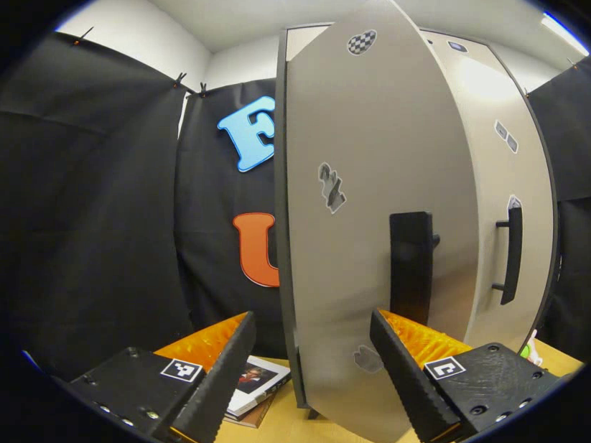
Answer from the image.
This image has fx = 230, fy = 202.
Of the surface at column 281, row 171 and the surface at column 210, row 164, the one sitting further away is the surface at column 210, row 164.
Of the surface at column 258, row 103 and the surface at column 314, row 166, the one sitting further away is the surface at column 258, row 103.
Of the surface at column 283, row 154 and the surface at column 324, row 133, the one sitting further away is the surface at column 283, row 154.
The surface at column 396, row 339 sits 3.9 inches from the camera.
